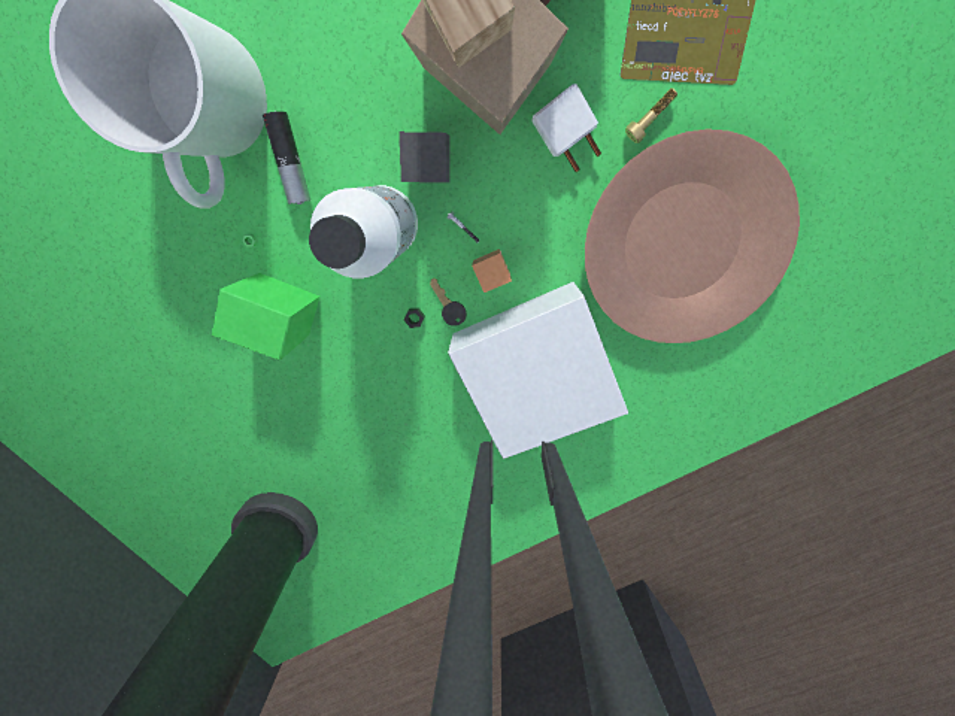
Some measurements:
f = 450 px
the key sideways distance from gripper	4.4 cm left
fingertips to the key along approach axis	26.5 cm
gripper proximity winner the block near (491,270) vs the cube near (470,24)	the cube
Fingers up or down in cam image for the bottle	up
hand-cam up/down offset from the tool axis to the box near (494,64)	14.3 cm up
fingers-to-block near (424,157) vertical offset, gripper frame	9.7 cm up
